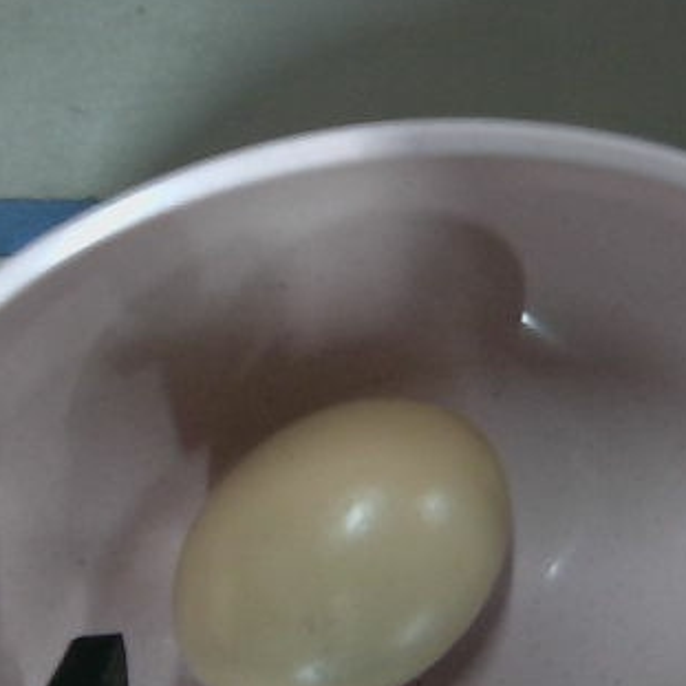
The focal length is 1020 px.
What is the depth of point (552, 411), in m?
0.172
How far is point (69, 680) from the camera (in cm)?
13.1
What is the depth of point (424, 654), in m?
0.152
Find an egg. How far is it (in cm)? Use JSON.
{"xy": [338, 561], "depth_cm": 14.5}
